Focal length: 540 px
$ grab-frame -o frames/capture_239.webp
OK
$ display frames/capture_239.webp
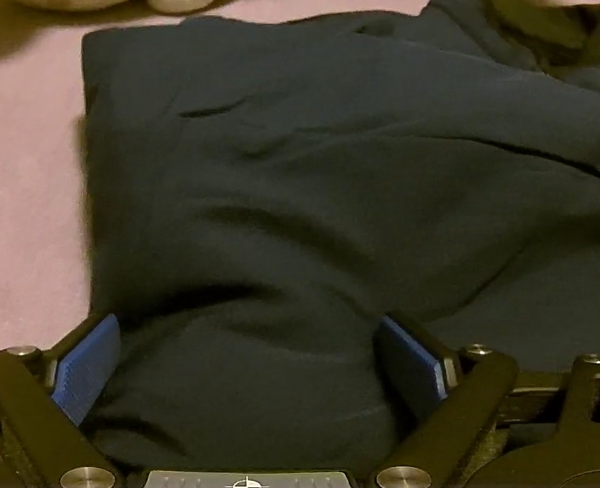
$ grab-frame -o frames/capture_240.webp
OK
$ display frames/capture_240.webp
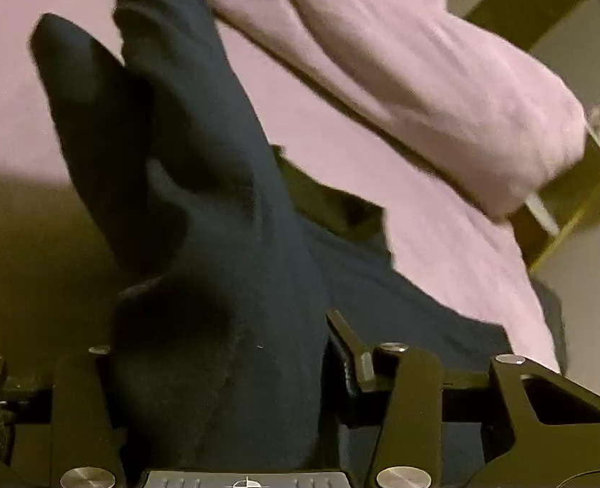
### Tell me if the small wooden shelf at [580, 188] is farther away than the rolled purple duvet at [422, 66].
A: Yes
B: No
A

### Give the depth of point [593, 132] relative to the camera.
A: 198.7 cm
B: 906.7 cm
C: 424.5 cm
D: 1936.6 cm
A

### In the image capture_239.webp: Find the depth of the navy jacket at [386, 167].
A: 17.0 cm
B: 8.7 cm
A

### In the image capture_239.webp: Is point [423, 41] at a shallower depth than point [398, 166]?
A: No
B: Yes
A

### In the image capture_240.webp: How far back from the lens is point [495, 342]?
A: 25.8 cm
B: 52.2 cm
B

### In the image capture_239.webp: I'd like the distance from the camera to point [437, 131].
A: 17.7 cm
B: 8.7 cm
A

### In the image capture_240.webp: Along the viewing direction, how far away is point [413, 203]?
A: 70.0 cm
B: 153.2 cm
A

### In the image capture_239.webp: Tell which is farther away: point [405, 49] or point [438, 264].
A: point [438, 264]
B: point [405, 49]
B

